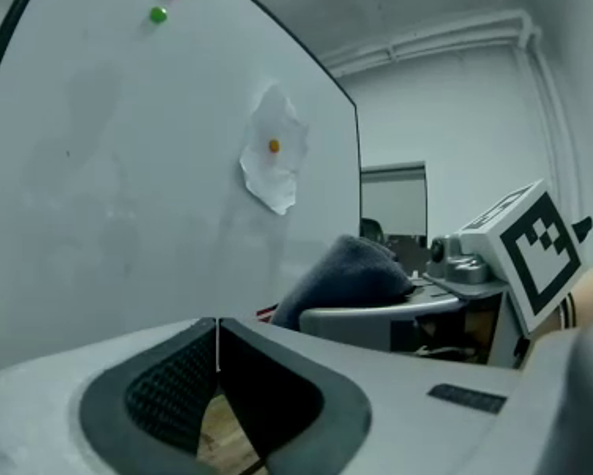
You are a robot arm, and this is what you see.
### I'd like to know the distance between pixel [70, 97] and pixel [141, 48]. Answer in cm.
14.2 centimeters

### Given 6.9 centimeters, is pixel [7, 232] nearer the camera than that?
nope

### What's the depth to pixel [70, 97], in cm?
16.6 centimeters

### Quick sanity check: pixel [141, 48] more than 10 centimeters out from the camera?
yep

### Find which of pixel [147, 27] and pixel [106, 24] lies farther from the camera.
pixel [147, 27]

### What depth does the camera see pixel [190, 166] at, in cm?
33.5 centimeters

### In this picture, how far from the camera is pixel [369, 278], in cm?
16.2 centimeters

